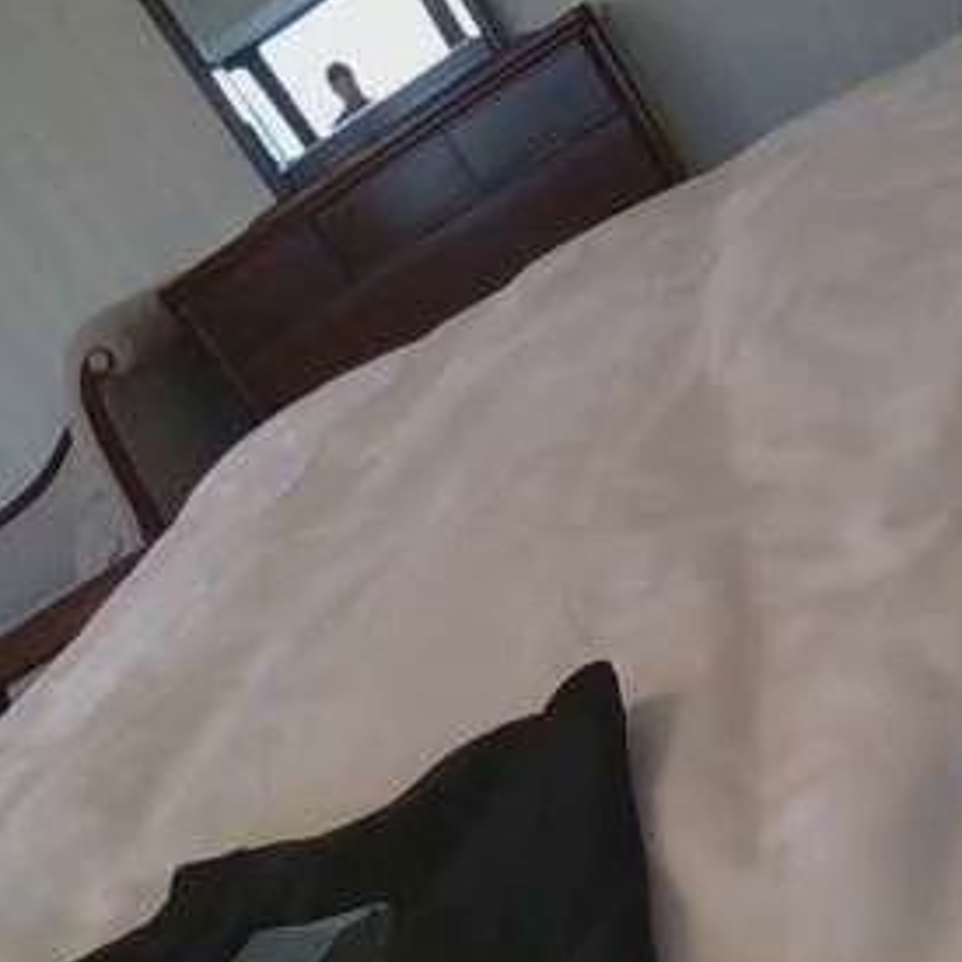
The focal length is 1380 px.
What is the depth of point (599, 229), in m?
1.443
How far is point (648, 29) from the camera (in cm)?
329.1
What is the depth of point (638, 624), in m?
0.491
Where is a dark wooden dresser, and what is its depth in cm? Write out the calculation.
Position in the image: (540, 145)
Opposite edges: (207, 349), (633, 87)
Span in the image = √((633 - 207)² + (349 - 87)²) = 500 px
Real span ≈ 113.5 cm
Distance = focal length × real span / span in the image = 1380 × 113.5 / 500 = 313.3 cm
